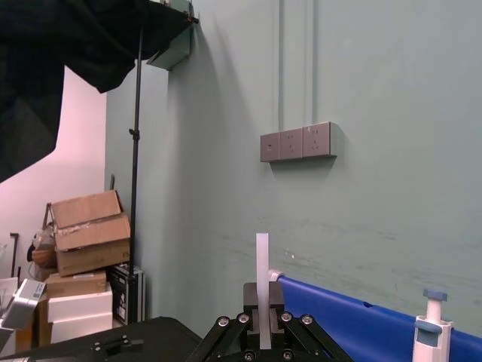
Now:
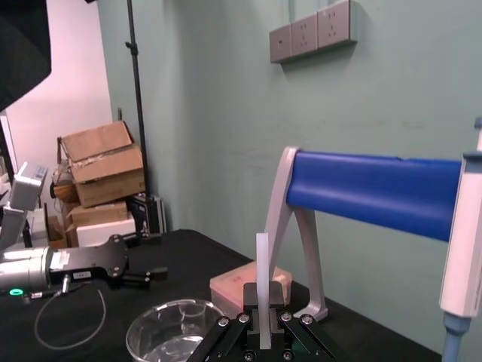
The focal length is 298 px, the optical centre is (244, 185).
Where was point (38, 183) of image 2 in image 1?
[35, 303]
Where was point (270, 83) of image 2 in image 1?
[259, 178]
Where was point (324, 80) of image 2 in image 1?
[308, 183]
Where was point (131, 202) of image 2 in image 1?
[111, 272]
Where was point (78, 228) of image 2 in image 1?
[51, 300]
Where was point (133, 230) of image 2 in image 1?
[110, 306]
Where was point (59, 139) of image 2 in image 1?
[49, 204]
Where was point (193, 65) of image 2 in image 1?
[189, 149]
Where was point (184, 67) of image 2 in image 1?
[180, 150]
